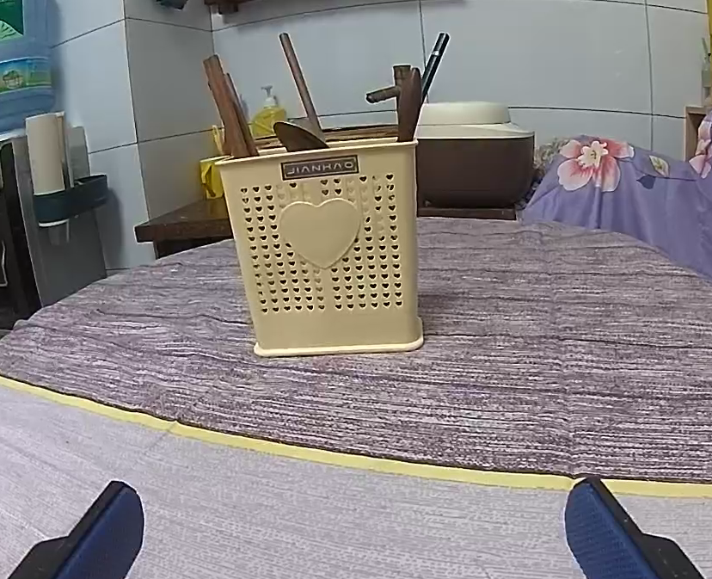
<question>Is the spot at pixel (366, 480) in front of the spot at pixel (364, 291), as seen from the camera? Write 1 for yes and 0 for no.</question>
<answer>1</answer>
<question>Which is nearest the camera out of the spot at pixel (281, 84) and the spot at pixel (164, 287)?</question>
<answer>the spot at pixel (164, 287)</answer>
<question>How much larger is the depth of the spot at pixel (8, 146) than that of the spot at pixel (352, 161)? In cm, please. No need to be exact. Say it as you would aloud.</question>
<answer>fifty-three centimetres</answer>
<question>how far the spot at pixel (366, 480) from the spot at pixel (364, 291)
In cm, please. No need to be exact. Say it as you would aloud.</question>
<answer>sixteen centimetres</answer>
